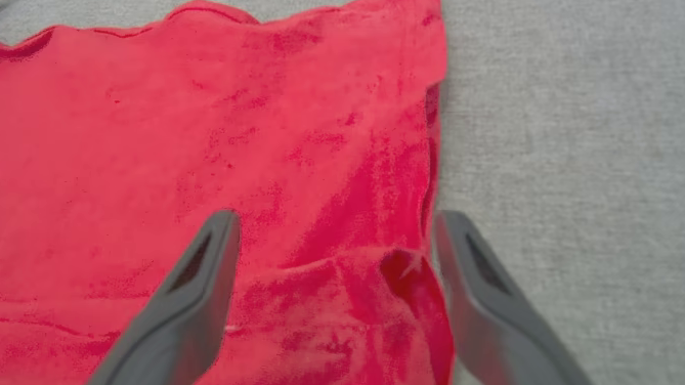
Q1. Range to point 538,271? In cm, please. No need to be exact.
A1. 14

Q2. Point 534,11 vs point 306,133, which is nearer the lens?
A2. point 306,133

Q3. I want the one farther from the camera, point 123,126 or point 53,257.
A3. point 123,126

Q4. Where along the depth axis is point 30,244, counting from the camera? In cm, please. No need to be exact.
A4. 17

